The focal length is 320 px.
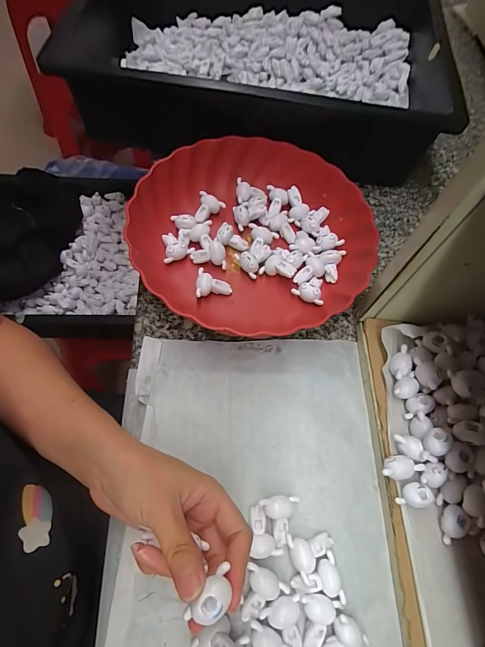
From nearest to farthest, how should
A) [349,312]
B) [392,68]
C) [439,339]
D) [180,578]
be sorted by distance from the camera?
[180,578]
[439,339]
[349,312]
[392,68]

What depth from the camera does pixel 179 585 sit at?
15.1cm

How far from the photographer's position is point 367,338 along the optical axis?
12.45 inches

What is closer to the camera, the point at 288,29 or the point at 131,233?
the point at 131,233

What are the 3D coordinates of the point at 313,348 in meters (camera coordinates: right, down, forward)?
(0.069, 0.027, 0.315)

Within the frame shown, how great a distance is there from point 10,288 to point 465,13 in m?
0.97

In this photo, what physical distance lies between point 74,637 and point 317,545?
8.52 inches

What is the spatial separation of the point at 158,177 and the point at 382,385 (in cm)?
30.9

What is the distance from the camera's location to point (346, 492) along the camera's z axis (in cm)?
25.5

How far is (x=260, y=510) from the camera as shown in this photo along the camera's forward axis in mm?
239

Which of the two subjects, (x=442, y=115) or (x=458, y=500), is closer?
(x=458, y=500)

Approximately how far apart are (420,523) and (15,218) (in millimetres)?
650

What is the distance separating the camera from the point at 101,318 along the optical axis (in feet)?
1.65

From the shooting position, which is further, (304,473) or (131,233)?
(131,233)

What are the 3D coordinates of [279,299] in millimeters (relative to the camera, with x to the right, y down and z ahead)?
(38, -22, 342)

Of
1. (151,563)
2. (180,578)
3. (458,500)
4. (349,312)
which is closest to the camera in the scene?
(180,578)

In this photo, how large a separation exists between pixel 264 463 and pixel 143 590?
0.13 metres

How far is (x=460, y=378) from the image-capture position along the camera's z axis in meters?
0.26

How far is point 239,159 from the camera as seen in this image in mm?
397

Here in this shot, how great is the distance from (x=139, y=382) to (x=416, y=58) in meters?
0.58

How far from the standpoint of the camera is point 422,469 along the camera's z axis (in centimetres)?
24.3

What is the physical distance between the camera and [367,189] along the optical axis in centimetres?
44.4

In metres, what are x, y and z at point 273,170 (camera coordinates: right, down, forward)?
(0.035, -0.169, 0.391)
